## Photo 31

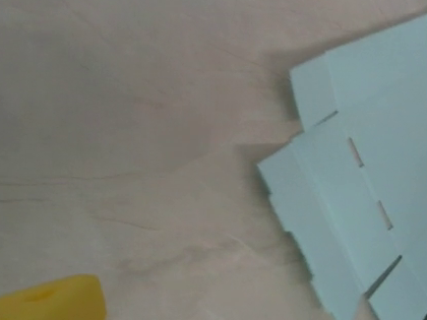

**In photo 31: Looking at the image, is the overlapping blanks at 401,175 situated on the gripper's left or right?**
right

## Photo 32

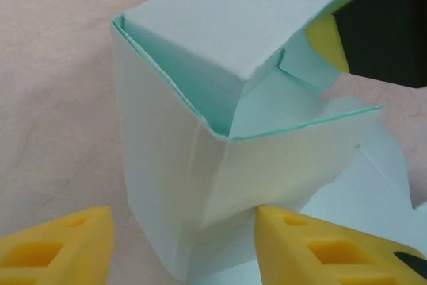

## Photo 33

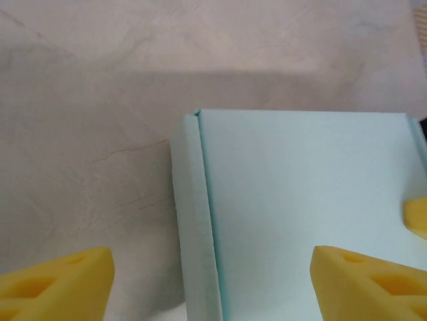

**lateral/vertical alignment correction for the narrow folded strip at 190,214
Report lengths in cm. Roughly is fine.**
1 centimeter left; 0 centimeters up

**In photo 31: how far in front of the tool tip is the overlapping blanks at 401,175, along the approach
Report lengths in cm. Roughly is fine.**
17 centimeters

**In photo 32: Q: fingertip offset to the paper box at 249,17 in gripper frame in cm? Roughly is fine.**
2 centimeters right; 6 centimeters up; 2 centimeters forward

